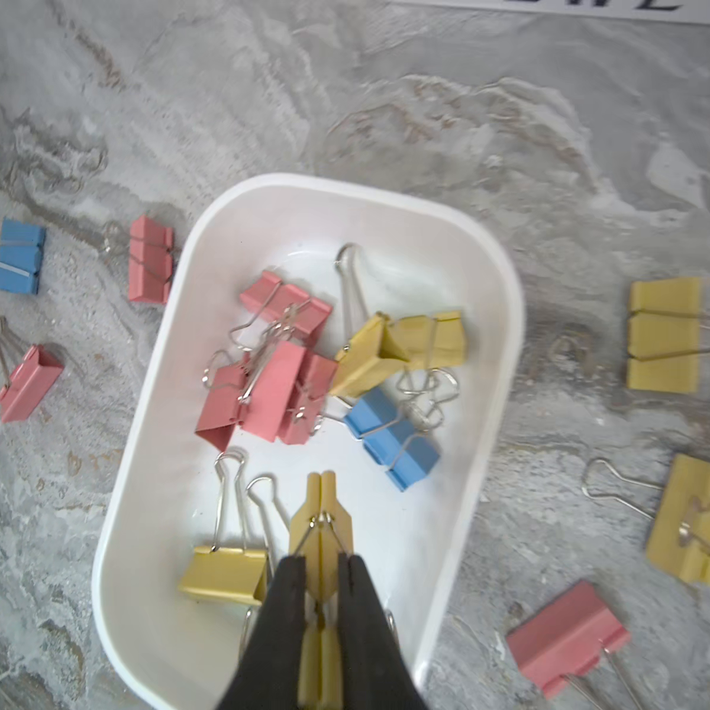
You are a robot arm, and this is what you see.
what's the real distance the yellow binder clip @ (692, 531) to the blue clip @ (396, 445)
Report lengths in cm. 13.4 cm
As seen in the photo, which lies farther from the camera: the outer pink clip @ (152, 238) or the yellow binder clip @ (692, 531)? The outer pink clip
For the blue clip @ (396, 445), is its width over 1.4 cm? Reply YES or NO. YES
